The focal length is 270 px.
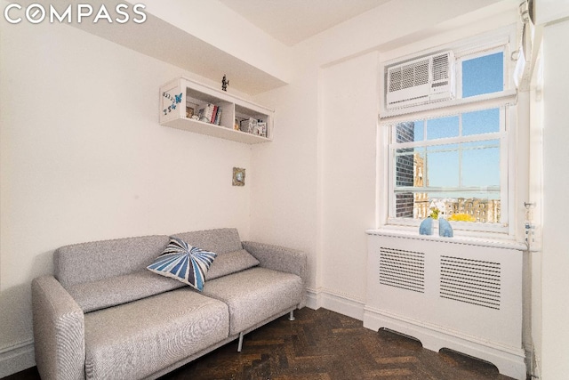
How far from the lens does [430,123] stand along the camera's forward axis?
102 inches

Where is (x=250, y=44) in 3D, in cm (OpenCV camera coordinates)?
(-36, -151, 281)

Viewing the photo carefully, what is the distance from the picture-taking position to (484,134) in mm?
2273

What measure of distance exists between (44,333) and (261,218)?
2.26 metres

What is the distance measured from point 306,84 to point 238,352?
108 inches

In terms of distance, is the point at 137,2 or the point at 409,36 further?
the point at 409,36

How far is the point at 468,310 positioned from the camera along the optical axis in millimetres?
2059

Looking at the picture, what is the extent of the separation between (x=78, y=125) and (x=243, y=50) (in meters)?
1.62

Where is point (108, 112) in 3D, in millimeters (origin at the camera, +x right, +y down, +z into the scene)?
(-1528, -670, 2340)

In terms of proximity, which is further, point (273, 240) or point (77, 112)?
point (273, 240)

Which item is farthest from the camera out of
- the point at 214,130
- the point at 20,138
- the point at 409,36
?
the point at 214,130

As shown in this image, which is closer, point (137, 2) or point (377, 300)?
point (137, 2)

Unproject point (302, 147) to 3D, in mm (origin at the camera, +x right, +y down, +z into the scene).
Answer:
(210, -493, 3121)

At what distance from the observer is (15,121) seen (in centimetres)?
190

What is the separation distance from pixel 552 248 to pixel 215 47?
2.72 m

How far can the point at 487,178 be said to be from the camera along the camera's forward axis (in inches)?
89.5

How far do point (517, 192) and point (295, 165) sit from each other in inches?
79.3

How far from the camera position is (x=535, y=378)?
163cm

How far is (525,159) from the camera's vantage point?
201cm

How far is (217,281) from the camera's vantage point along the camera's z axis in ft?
7.80

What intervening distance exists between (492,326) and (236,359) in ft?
6.17

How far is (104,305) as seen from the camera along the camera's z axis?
71.1 inches

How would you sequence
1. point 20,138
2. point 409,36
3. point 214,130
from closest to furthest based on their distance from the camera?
point 20,138, point 409,36, point 214,130
